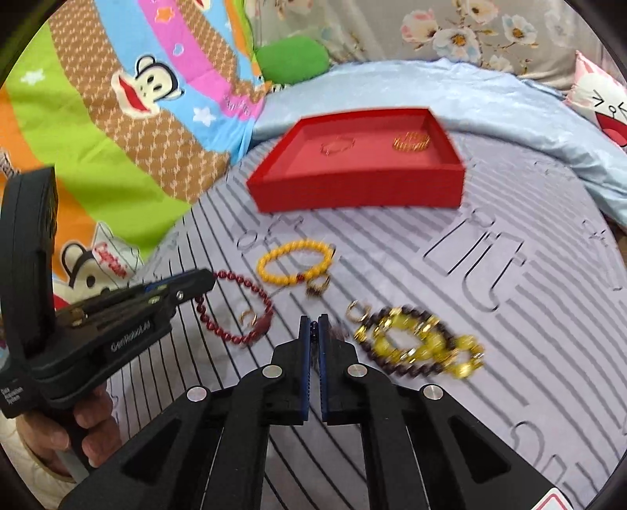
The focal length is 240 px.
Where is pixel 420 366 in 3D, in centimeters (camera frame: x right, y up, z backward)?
(7.1, -6.9, -14.3)

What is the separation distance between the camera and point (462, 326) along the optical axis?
0.499 feet

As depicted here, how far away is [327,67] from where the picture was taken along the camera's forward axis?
2.803ft

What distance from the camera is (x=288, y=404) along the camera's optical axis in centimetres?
6.7

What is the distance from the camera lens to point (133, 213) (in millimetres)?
349

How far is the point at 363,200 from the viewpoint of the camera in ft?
0.820

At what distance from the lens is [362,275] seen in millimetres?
206

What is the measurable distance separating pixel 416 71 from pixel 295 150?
2.390 ft

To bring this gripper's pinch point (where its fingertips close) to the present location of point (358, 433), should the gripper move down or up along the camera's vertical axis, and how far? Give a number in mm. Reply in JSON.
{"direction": "down", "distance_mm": 73}

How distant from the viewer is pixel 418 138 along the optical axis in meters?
0.342

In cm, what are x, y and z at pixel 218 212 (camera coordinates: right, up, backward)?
(-14.3, 7.7, -33.9)

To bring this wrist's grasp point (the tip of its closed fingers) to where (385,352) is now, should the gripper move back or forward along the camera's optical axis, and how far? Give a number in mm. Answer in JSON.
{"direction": "forward", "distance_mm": 26}

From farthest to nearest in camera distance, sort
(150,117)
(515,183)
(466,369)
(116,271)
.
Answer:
(150,117)
(116,271)
(515,183)
(466,369)

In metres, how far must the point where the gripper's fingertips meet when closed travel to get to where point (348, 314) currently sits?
0.062

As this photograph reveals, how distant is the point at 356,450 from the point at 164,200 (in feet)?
1.598

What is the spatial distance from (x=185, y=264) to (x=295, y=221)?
5.95 inches

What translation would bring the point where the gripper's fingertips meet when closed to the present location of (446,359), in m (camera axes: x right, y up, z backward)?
(0.084, -0.024, -0.002)

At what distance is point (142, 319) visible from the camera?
3.54 inches

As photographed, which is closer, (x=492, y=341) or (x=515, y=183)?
(x=492, y=341)

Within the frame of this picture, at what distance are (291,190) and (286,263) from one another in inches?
3.29

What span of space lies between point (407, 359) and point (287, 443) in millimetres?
101

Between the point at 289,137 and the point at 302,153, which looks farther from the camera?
the point at 302,153

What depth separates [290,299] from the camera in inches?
8.27

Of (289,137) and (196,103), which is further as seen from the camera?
(196,103)

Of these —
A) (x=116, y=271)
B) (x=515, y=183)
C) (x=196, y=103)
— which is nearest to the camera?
(x=515, y=183)

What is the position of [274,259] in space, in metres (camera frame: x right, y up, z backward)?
(-0.042, 0.005, -0.246)

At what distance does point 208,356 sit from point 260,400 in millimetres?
155
